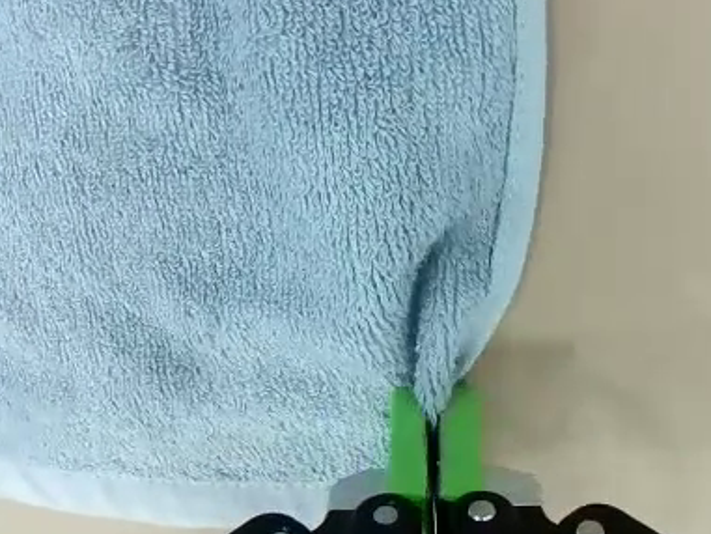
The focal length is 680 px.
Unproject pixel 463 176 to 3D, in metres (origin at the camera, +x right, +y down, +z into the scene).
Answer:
(0.022, -0.018, 0.136)

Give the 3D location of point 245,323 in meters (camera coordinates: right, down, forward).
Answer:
(-0.026, 0.013, 0.157)

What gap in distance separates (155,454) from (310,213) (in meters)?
0.085

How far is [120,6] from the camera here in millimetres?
132

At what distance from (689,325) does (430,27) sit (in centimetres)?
8.7

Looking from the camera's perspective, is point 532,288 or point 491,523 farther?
point 532,288

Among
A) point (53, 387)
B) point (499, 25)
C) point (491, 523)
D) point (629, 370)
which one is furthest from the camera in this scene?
point (53, 387)

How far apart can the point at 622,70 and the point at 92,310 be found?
135 mm

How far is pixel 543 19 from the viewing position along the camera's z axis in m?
0.121

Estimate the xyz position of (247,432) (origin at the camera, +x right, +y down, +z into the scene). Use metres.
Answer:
(-0.028, 0.042, 0.169)

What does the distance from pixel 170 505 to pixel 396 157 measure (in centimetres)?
12.1

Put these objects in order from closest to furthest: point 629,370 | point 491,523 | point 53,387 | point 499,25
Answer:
point 491,523, point 499,25, point 629,370, point 53,387

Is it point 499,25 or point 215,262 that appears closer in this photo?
point 499,25

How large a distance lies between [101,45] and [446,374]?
105 millimetres

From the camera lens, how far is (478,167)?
134 mm

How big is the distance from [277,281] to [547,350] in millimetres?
63

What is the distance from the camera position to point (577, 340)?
0.146m

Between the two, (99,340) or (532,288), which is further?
(99,340)

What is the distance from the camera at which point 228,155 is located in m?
0.142

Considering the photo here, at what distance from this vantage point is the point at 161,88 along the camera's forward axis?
138 millimetres

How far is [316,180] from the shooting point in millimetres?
141

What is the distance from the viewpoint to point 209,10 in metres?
0.130

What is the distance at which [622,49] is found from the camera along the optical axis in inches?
4.75
